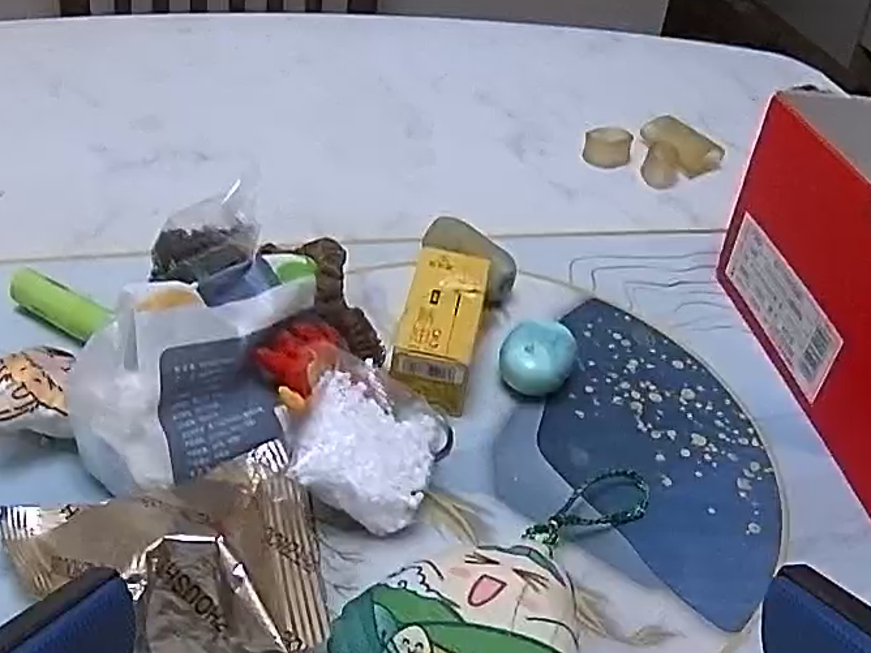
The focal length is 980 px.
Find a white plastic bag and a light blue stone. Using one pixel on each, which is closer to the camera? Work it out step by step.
White plastic bag: at (175, 389), depth ~ 32.2 cm
Light blue stone: at (540, 356), depth ~ 40.1 cm
Compare the depths: 32.2 < 40.1
Closer to the camera: white plastic bag
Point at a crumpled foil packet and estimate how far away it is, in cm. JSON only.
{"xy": [188, 571], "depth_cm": 27.4}
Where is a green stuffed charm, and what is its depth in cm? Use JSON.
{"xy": [475, 636], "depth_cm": 27.1}
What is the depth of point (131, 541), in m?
0.27
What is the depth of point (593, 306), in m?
0.47
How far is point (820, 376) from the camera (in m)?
0.42
